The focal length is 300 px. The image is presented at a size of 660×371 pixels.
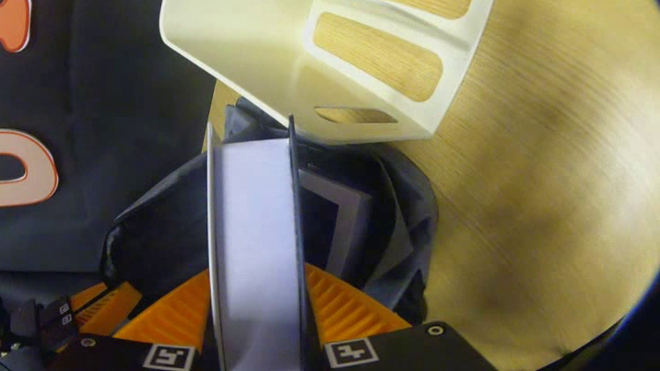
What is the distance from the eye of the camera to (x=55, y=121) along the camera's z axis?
327 mm

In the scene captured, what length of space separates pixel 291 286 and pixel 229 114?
0.39m

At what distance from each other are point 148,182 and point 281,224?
0.53 m

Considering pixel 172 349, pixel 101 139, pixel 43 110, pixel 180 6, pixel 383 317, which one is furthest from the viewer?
pixel 101 139

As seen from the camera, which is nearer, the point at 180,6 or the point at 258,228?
the point at 258,228

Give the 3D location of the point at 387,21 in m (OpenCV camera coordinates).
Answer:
(0.067, -0.173, 0.244)

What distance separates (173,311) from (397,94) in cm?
25.9

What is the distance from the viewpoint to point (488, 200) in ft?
0.76

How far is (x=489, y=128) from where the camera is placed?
220 millimetres

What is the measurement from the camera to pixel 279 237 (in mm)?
116

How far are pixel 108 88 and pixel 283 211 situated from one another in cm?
46.1

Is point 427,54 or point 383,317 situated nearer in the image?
point 383,317

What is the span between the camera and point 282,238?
11.6 centimetres

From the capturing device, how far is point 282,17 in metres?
0.28

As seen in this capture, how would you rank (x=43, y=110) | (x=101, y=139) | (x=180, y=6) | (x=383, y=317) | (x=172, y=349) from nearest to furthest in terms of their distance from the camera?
(x=172, y=349), (x=383, y=317), (x=180, y=6), (x=43, y=110), (x=101, y=139)

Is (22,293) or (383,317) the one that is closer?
(383,317)

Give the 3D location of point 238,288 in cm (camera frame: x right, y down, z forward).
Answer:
(-3.3, 4.7, 10.7)

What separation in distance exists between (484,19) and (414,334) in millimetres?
245

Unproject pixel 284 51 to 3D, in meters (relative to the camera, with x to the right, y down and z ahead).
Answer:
(-0.045, -0.173, 0.302)

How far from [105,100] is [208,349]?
0.50 metres

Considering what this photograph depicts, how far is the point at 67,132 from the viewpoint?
0.35 m

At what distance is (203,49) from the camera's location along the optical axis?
21.8 cm

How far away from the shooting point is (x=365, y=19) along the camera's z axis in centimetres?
25.7
